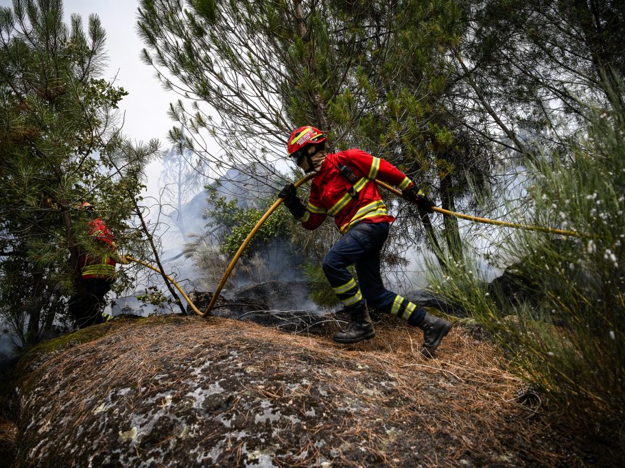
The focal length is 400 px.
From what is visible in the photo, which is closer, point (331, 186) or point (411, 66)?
point (331, 186)

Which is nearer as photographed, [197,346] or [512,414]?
[512,414]

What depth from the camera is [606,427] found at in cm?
169

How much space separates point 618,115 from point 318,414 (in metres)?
2.16

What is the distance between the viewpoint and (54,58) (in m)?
4.55

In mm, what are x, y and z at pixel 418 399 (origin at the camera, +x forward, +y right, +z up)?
(2280, 601, -943)

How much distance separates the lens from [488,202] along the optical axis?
2578 millimetres

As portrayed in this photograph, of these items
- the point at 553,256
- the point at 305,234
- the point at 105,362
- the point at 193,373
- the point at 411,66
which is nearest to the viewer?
the point at 553,256

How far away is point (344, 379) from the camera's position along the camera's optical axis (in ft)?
7.99

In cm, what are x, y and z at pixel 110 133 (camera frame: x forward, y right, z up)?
(460, -226, 112)

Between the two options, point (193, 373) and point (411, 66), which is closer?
point (193, 373)

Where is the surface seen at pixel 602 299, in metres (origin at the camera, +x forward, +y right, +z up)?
(1.76, 1.29, -0.29)

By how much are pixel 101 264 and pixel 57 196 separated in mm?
807

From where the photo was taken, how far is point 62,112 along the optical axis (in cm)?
439

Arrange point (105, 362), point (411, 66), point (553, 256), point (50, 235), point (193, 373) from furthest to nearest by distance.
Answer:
point (411, 66) → point (50, 235) → point (105, 362) → point (193, 373) → point (553, 256)

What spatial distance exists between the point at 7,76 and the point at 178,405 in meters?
4.48

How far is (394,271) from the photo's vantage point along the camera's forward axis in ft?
21.5

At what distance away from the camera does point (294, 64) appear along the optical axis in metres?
4.78

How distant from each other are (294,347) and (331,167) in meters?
1.55

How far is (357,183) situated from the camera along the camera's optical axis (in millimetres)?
3429

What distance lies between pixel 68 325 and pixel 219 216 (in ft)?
22.8

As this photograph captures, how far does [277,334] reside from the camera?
3.71 m

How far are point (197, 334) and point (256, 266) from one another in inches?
322
